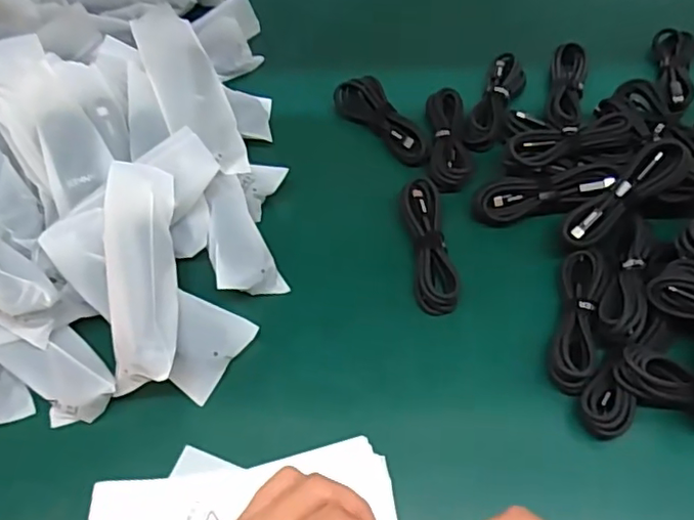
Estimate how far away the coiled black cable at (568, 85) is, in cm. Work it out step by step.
Opposite edges: (571, 42), (562, 128)
Actual size ≈ 7.9 cm
Size in the image = sqrt((571 - 562)^2 + (128 - 42)^2) = 86 px
Focal length ≈ 600 px
Depth = focal length * actual size / size in the image = 600 * 7.9 / 86 = 55.1 cm
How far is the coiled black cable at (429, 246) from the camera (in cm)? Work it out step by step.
Opposite edges: (419, 178), (441, 315)
Actual size ≈ 10.7 cm
Size in the image = sqrt((441 - 419)^2 + (315 - 178)^2) = 139 px
Depth = focal length * actual size / size in the image = 600 * 10.7 / 139 = 46.2 cm
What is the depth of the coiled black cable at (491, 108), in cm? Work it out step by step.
Opposite edges: (514, 55), (473, 150)
Actual size ≈ 9.4 cm
Size in the image = sqrt((514 - 473)^2 + (150 - 55)^2) = 103 px
Depth = focal length * actual size / size in the image = 600 * 9.4 / 103 = 54.8 cm
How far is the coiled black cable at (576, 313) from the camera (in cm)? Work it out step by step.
Opposite edges: (584, 249), (567, 394)
Actual size ≈ 10.3 cm
Size in the image = sqrt((584 - 567)^2 + (394 - 249)^2) = 146 px
Depth = focal length * actual size / size in the image = 600 * 10.3 / 146 = 42.3 cm
